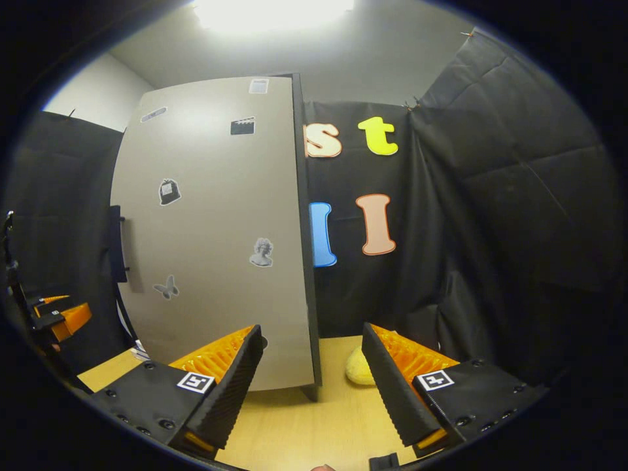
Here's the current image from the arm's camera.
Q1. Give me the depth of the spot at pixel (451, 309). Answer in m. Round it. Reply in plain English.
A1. In this image, the depth of the spot at pixel (451, 309) is roughly 0.75 meters.

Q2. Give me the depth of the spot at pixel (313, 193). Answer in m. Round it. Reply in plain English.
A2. In this image, the depth of the spot at pixel (313, 193) is roughly 0.90 meters.

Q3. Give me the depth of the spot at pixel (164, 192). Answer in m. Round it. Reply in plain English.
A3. In this image, the depth of the spot at pixel (164, 192) is roughly 0.28 meters.

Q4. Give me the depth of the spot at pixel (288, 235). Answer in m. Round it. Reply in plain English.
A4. In this image, the depth of the spot at pixel (288, 235) is roughly 0.35 meters.

